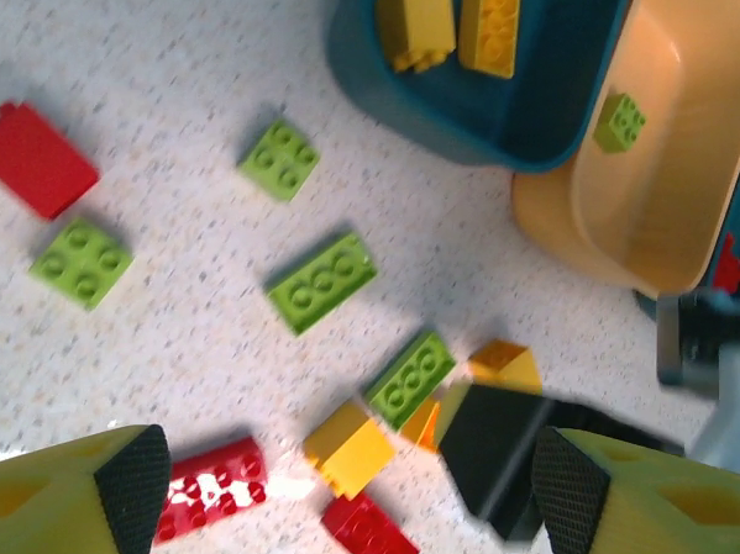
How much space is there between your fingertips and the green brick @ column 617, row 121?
36.9 cm
